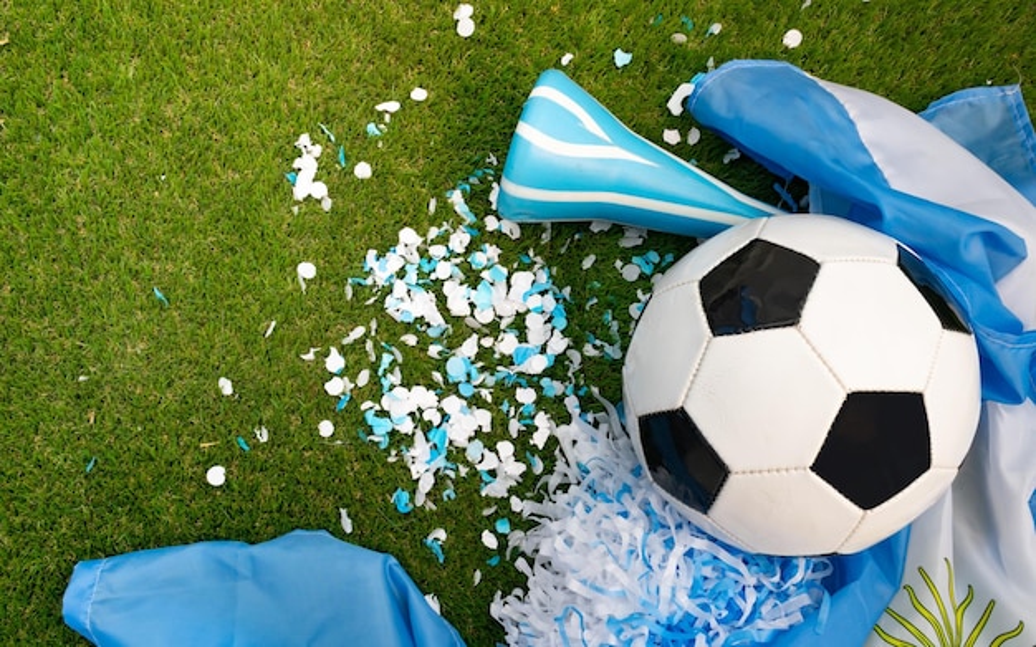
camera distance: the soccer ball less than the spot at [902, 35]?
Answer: Yes
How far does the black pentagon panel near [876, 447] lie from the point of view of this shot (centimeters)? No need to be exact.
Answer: 77
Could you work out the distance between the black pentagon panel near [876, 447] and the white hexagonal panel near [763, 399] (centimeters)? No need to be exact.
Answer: 7
